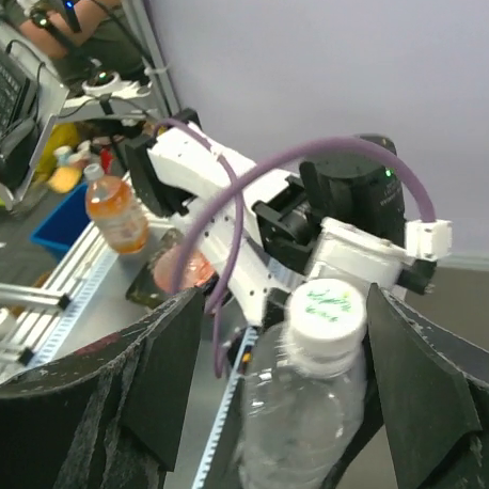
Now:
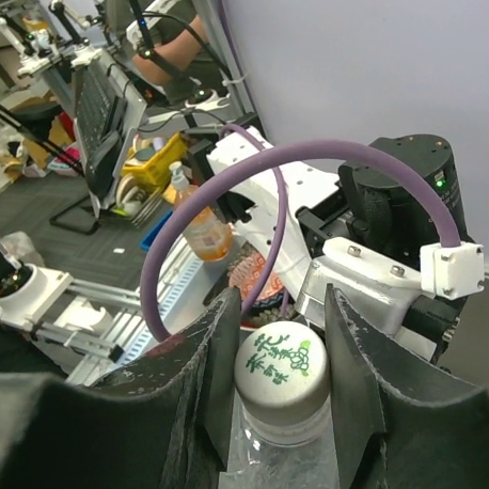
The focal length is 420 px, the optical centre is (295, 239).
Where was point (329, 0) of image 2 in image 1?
[259, 1]
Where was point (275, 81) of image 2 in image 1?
[200, 74]
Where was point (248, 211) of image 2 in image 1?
[185, 204]
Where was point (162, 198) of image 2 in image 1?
[47, 186]
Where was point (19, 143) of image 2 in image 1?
out of view
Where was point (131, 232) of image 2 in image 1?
[11, 224]
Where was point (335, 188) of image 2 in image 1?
[286, 184]
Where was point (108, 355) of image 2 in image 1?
[16, 358]
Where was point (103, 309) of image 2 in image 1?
[4, 310]
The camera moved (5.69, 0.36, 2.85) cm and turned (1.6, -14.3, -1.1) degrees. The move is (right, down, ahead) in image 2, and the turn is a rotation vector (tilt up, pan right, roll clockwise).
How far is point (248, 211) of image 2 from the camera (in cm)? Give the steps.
Match in image 1: (185, 204)
Lens distortion: small
Without the rotation = (185, 204) rotated by (-1.6, 14.3, 1.1) degrees = (293, 216)
Shift in x = 293 - 248 = 45 px
Pixels from centre = 293 - 295 = -2 px
Depth = (focal length · move right - pixels from centre · move ahead) / shift = (420 · 5.69 - (-2) · 2.85) / 45 = (2389.8 - (-5.7)) / 45 = 2395.5 / 45 = 53.2 cm
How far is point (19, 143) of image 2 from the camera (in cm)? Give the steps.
Match in image 1: out of view, so can't triangulate
Depth ≈ 333.7 cm
